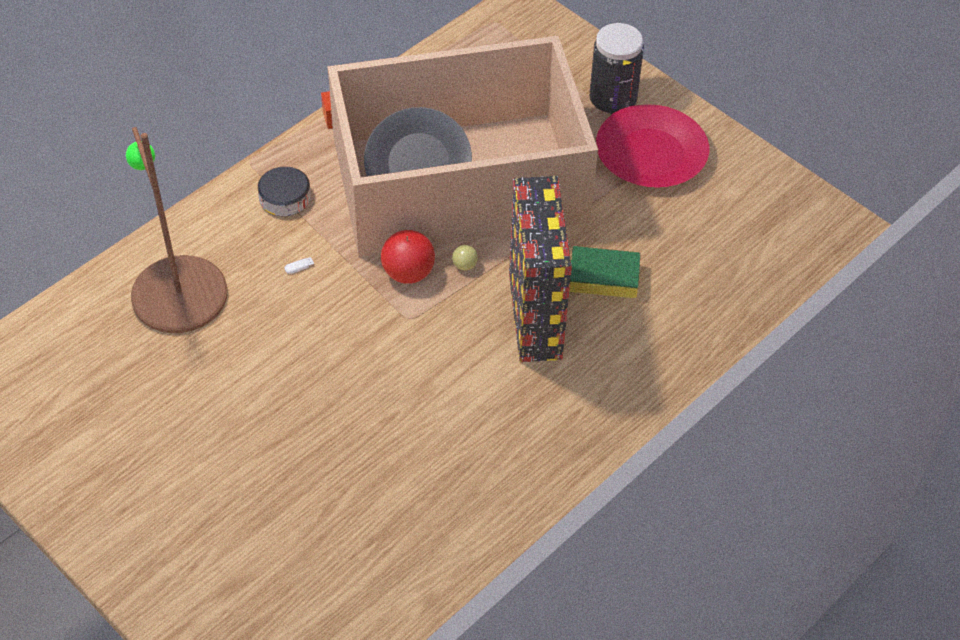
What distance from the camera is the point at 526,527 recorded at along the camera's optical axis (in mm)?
2216

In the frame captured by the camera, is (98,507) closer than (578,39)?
Yes

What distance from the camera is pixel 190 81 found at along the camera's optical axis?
386.2cm

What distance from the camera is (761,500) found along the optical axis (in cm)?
210.8

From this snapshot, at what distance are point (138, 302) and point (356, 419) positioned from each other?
15.77 inches

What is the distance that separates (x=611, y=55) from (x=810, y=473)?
79.2 centimetres

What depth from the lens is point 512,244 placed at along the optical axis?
7.845ft

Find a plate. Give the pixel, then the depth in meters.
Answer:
[652,145], 2.657 meters

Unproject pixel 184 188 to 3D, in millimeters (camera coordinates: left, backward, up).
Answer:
(685, -3650, 305)

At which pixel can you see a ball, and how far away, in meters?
(465, 257), 2.463 meters

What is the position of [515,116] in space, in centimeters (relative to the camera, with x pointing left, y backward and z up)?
(-6.0, -268.5, 34.7)

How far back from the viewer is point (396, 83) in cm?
256.6

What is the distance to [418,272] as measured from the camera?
2.429 m

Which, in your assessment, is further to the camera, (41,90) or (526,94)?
(41,90)

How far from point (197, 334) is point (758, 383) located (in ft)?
3.230

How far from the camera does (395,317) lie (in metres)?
2.437

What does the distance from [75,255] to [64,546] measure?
4.762 ft

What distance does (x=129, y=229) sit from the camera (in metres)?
3.573

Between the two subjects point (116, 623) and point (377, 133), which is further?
point (377, 133)
